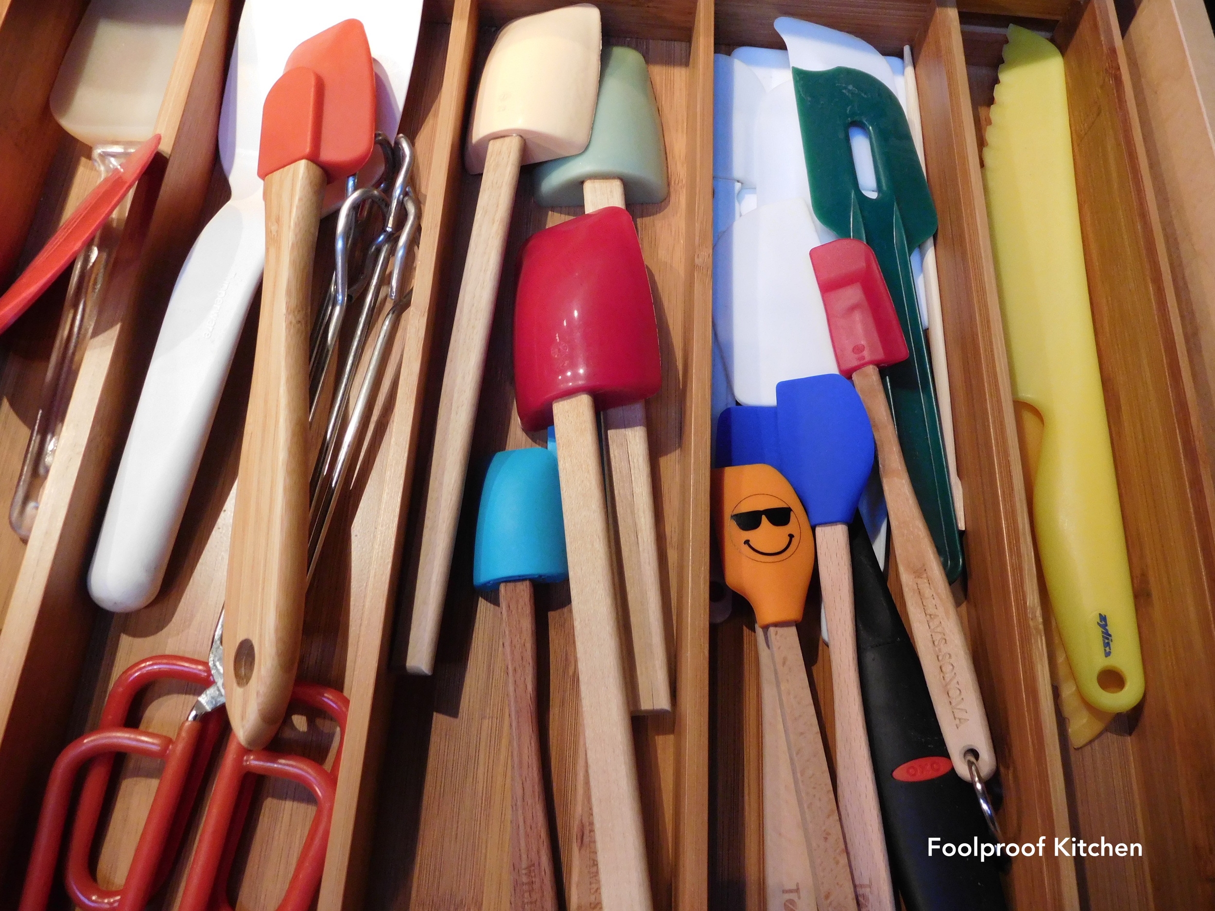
Along the camera's viewing axis, the metal ring loop is 30.1 centimeters out.
Measured along its longest side, the green silicone spatula at (x=882, y=231) is about 26.4 centimeters.
Measured along its longest side, the red plastic scraper at (x=278, y=384) is about 25.4 centimeters.
